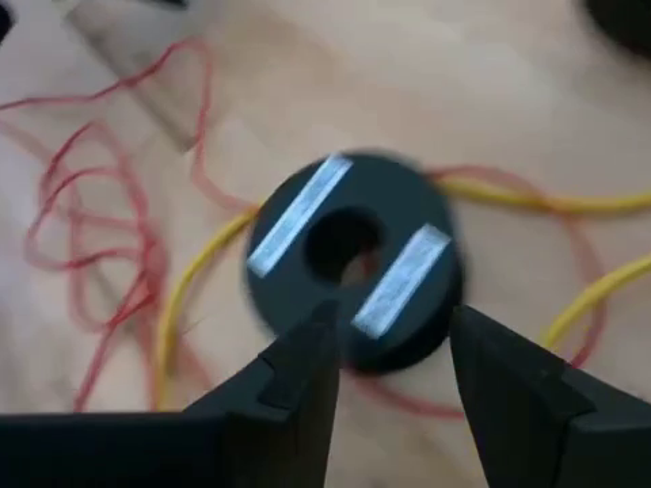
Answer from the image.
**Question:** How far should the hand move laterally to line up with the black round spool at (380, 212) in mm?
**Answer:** 4 left

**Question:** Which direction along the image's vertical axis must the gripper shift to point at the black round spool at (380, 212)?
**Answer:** up

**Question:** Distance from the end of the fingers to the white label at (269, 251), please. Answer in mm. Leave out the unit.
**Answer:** 50

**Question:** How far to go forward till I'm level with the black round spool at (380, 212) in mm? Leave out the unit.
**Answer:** 30

